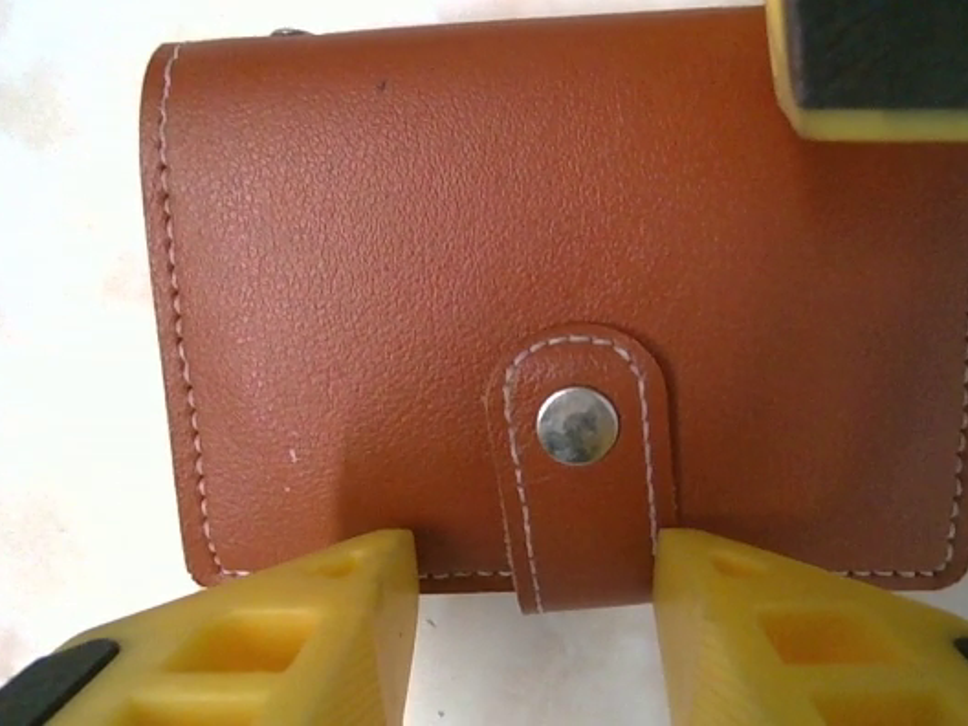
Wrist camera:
> From the camera's perspective on the wrist, up or down to point at the small silver stud located at [578, 424]? Reply in plain English.
Up, toward the small silver stud located at [578, 424].
> How far sideways must you move the gripper to be aligned with the small silver stud located at [578, 424]? A rough figure will do. Reply in plain English.
5 mm to the right to line up with the small silver stud located at [578, 424].
> Depth to the small silver stud located at [578, 424], please. A rough figure will do. Reply in plain English.
Looks like 88 mm.
